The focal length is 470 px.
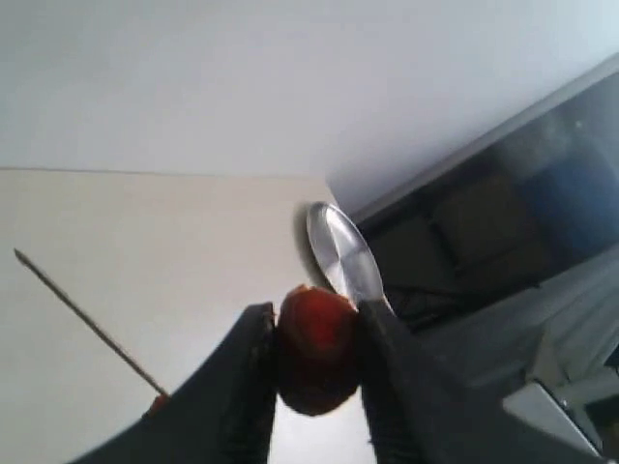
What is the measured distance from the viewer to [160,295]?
442 mm

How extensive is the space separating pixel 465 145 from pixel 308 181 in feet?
2.215

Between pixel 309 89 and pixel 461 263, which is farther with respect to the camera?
pixel 461 263

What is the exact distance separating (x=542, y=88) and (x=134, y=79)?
1071 millimetres

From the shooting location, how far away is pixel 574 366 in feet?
6.097

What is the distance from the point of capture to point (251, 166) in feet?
2.147

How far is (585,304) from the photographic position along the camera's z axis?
1895mm

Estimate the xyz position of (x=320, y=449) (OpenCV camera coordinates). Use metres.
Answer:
(0.013, 0.257, 0.514)

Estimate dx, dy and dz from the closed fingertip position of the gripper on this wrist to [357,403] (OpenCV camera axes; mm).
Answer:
(61, 216, 493)

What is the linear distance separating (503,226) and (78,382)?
3330mm

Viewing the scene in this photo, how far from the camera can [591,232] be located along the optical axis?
3.022 metres

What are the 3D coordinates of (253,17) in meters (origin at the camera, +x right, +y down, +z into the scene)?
(-0.042, -0.147, 0.367)

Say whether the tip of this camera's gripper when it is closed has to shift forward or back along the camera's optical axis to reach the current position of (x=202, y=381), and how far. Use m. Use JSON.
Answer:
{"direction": "back", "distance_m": 0.038}

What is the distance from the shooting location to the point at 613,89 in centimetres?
300.3

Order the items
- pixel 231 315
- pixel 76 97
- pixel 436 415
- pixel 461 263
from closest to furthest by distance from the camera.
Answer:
pixel 436 415 → pixel 76 97 → pixel 231 315 → pixel 461 263

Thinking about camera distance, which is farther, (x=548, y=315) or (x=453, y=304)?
(x=453, y=304)

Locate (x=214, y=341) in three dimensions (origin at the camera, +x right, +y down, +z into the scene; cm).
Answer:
(-9.2, 12.9, 46.7)

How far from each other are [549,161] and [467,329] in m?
1.580

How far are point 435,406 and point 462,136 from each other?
1.218 metres

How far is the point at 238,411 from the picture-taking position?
7.3 cm

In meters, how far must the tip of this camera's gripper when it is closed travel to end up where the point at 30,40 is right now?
0.265

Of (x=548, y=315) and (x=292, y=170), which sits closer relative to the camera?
(x=292, y=170)

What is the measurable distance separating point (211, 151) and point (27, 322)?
26.8 cm

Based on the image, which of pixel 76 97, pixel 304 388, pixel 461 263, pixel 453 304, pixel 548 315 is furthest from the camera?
pixel 461 263

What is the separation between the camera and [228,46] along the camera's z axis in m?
0.384

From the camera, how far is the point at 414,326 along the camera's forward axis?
2.420m

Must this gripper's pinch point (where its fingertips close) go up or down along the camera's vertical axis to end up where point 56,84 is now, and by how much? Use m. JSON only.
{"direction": "up", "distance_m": 0.117}
